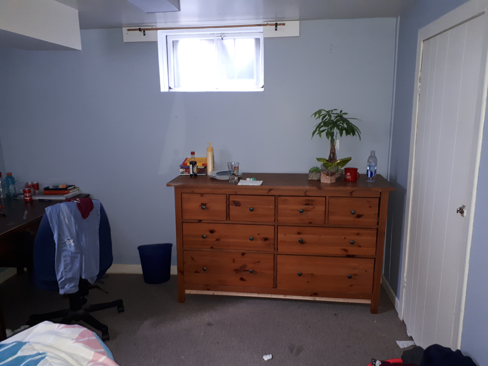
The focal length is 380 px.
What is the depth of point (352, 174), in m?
2.783
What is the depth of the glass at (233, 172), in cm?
278.6
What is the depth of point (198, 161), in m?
3.106
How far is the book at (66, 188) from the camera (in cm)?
328.1
